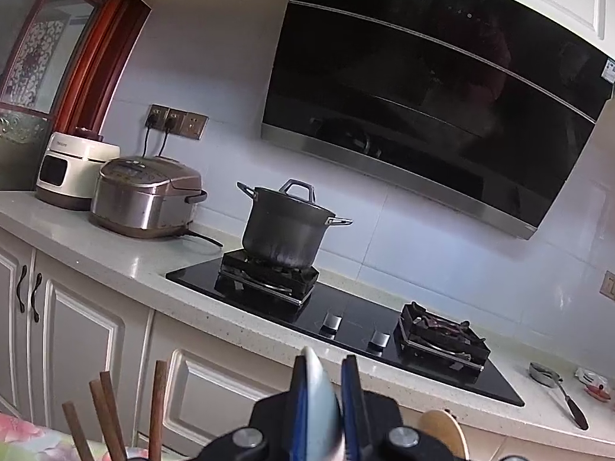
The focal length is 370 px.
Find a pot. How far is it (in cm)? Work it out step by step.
Pixel: (286, 227)
Endpoints: (246, 226), (352, 221)
Size in the image = √((352 − 246)² + (226 − 221)²) = 106 px
True size ≈ 25.8 cm
Distance from the camera = focal length × true size ÷ size in the image = 370 × 25.8 ÷ 106 = 90.1 cm
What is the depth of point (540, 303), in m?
1.138
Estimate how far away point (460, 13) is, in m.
0.693
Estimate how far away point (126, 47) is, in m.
1.103
